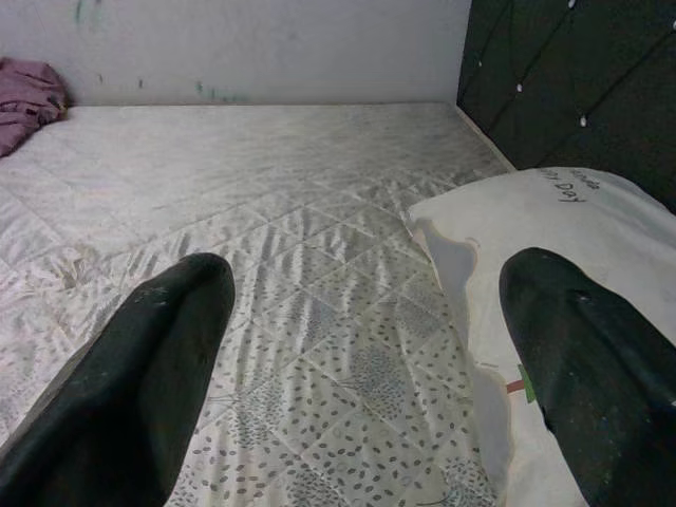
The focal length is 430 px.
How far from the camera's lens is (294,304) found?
635 mm

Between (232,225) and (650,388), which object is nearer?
(650,388)

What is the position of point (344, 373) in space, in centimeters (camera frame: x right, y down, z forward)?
(0.6, 15.1, 53.8)

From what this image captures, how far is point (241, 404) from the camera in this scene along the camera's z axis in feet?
1.638

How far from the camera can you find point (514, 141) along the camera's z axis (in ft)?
3.288

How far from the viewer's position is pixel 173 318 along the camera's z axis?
71mm

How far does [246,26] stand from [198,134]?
380 mm

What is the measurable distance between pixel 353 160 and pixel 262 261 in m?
0.435

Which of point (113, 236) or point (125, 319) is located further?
point (113, 236)

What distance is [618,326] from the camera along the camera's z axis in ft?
0.223

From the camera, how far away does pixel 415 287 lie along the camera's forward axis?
67.5cm

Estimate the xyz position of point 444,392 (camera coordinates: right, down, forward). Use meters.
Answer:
(0.127, 0.169, 0.521)

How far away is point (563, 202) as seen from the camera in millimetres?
549

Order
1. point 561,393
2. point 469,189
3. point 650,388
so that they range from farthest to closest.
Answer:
point 469,189, point 561,393, point 650,388

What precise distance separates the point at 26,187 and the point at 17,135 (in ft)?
0.961

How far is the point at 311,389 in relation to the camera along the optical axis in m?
0.517

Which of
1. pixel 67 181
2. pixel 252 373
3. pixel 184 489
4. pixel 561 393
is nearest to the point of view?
pixel 561 393

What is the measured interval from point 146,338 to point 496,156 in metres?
1.104

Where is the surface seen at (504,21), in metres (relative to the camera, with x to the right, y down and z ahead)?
(0.400, -0.562, 1.035)

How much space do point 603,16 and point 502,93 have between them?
0.359 m

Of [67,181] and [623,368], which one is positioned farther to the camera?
[67,181]

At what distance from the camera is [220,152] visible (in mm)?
1073

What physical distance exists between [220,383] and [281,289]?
18.2cm
